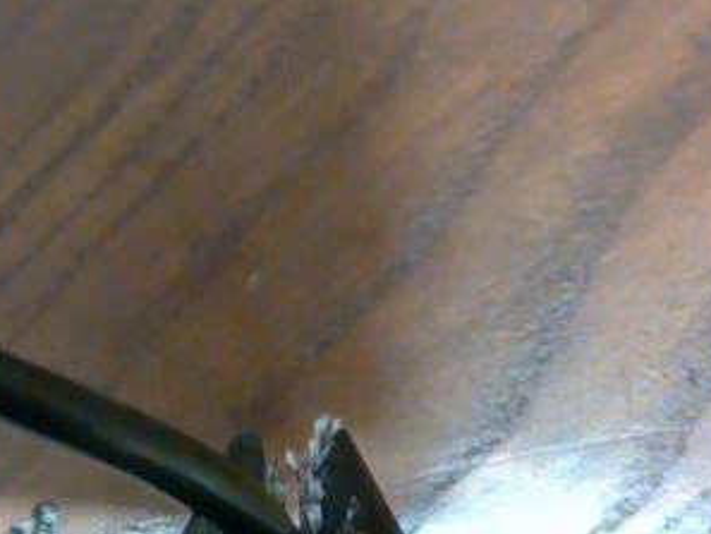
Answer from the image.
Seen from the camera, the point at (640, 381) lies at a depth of 10.7 cm.
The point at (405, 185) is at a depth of 10.1 cm.
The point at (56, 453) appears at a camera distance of 10.3 cm.
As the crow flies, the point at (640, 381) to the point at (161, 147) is 6.9 cm.
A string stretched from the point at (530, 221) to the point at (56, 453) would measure 7.0 cm.
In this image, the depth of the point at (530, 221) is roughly 10.2 cm.
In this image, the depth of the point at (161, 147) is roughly 9.7 cm.
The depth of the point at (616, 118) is 10.1 cm.
